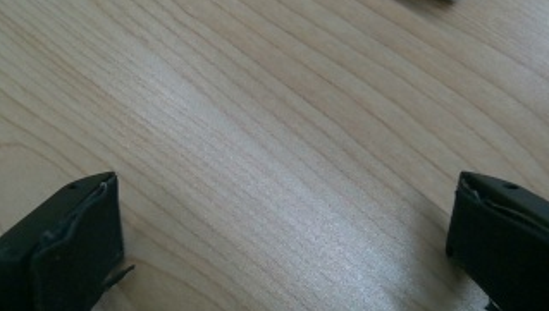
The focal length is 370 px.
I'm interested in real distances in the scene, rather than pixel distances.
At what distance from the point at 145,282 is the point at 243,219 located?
31 mm

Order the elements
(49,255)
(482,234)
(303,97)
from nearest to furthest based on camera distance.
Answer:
(49,255)
(482,234)
(303,97)

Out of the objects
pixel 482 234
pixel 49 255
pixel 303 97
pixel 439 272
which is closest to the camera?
pixel 49 255

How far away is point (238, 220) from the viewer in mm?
103

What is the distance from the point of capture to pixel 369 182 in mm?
110

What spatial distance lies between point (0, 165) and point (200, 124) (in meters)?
0.060

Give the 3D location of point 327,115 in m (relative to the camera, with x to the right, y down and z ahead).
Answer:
(0.016, -0.012, 0.118)

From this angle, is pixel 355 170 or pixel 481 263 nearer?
pixel 481 263

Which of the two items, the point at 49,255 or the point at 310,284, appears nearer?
the point at 49,255

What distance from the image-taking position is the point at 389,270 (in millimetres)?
100

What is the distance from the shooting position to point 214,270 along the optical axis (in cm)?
9.7

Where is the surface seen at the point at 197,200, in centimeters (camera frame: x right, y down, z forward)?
(-2.2, 1.3, 10.5)

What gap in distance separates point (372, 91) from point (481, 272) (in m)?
0.063

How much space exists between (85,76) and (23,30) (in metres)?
0.032

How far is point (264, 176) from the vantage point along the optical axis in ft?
0.356

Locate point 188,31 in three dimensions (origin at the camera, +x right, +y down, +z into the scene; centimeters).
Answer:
(-3.0, -4.3, 12.9)

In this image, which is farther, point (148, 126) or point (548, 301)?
point (148, 126)

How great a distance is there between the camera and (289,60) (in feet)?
0.413

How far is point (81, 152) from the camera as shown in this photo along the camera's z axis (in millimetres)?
109

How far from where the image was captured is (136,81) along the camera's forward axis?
0.120 meters

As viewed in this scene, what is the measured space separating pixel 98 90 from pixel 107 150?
0.022m

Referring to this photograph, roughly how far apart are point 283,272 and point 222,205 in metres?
0.025

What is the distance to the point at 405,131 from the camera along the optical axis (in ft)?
0.385
